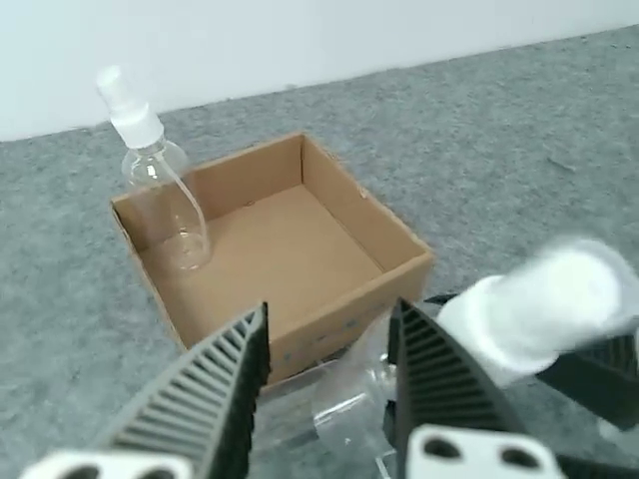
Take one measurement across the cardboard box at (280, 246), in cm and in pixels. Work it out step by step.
Real size: about 19.7 cm
Edges: (161, 308), (374, 198)
Apparent size = sqrt((374 - 161)^2 + (308 - 198)^2) = 240 px
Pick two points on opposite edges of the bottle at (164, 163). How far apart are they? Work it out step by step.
Real size: about 4.6 cm
Edges: (124, 176), (186, 156)
Apparent size = sqrt((186 - 124)^2 + (176 - 156)^2) = 65 px
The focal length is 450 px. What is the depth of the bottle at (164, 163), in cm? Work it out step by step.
Distance = focal length * real size / apparent size = 450 * 4.6 / 65 = 31.8 cm
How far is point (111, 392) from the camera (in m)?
0.324
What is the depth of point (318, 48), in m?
0.557
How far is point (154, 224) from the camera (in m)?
0.355
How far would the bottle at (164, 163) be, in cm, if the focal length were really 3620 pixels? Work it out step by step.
Distance = focal length * real size / apparent size = 3620 * 4.6 / 65 = 256.2 cm
